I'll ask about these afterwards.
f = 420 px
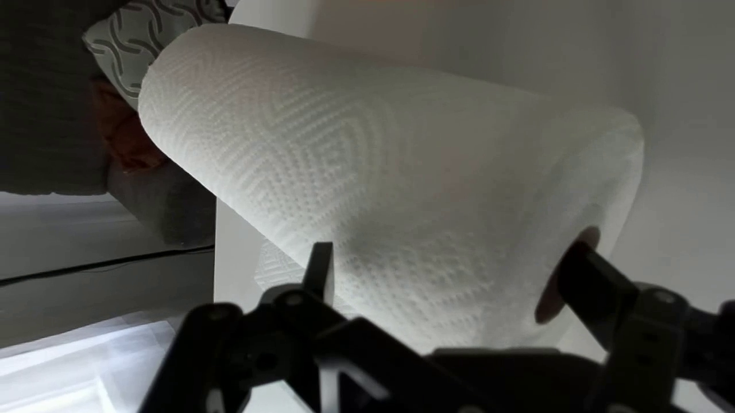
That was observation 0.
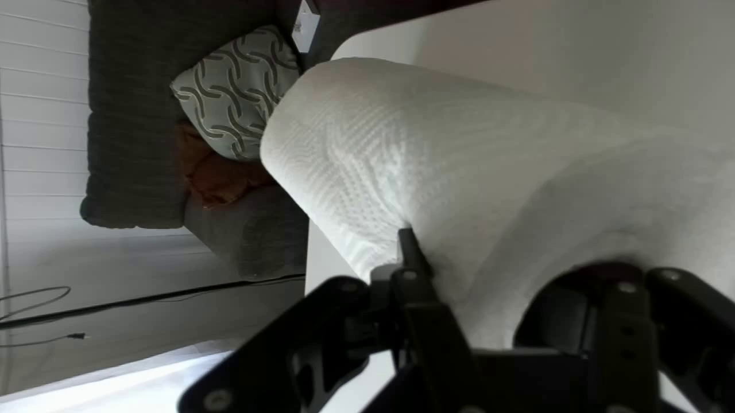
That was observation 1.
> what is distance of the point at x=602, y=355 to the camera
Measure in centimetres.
8.4 cm
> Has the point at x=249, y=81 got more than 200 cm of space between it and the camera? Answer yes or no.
no
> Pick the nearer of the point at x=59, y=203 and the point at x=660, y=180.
the point at x=660, y=180
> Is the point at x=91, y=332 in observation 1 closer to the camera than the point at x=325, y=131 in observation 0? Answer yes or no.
no
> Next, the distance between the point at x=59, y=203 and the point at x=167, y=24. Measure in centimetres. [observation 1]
80.6 cm
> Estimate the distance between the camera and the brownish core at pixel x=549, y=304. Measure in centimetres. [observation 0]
16.7 cm
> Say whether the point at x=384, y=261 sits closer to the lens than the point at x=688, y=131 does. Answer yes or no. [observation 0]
yes
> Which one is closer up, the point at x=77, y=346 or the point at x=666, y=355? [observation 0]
the point at x=666, y=355
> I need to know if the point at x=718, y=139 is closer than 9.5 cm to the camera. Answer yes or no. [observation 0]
no
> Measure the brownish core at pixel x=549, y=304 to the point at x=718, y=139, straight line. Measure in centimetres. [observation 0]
9.8 cm
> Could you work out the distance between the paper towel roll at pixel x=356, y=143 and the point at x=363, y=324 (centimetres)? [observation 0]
8.5 cm
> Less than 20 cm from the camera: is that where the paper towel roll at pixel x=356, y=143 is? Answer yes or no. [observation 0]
yes
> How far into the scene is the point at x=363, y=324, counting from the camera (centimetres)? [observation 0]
9.6 cm
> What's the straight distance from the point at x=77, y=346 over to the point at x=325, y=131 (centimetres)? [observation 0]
125.0 cm
